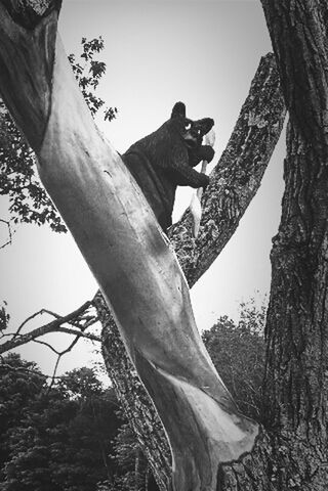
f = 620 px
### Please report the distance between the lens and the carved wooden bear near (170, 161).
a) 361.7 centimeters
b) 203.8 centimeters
a) 361.7 centimeters

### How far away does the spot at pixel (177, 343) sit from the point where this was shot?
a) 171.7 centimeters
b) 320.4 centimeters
b) 320.4 centimeters

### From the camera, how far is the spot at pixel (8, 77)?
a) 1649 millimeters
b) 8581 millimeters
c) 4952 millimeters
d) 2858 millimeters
d) 2858 millimeters

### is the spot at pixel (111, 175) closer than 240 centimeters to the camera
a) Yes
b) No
b) No

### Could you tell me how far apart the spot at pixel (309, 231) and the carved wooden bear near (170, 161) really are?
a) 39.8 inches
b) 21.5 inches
a) 39.8 inches

